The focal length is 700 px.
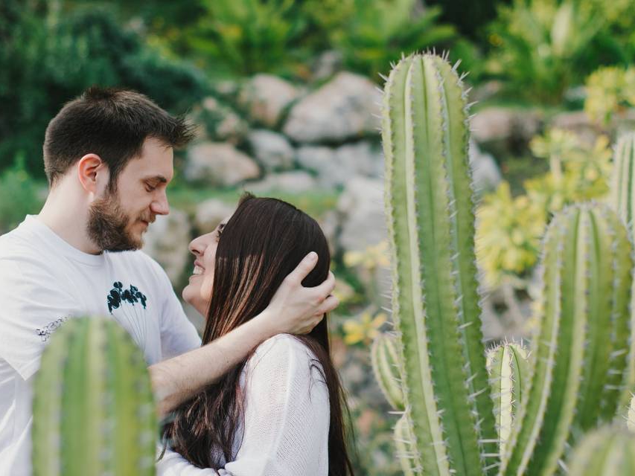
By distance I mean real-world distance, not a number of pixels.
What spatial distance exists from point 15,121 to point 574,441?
30.4ft

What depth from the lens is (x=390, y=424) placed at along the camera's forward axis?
5.82 metres

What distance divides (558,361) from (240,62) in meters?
12.0

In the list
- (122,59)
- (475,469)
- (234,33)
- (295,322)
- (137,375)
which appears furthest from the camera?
(234,33)

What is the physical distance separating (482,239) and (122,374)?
11.9ft

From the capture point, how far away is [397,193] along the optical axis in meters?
1.59

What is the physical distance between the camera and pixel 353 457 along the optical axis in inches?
192

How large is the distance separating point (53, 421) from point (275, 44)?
1232 cm

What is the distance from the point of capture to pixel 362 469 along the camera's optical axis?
4953 millimetres

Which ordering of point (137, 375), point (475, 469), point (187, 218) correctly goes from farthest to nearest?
point (187, 218) > point (475, 469) > point (137, 375)

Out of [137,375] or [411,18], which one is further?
[411,18]

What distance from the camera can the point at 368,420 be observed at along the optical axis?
592cm

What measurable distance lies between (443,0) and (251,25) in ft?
15.4

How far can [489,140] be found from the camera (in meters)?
11.3

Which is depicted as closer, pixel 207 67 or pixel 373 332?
pixel 373 332

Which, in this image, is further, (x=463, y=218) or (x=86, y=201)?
(x=86, y=201)

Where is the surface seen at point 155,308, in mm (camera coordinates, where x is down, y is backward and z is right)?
(264, -2624, -607)

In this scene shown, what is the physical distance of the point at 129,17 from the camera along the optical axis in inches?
547

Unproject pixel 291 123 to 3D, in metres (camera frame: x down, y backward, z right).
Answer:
(-1.83, -11.21, -0.42)

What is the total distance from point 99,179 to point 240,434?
101 centimetres

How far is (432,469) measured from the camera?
1.54 meters

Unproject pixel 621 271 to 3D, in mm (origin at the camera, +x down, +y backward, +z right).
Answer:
(60, -1231, 537)

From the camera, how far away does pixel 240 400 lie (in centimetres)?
197
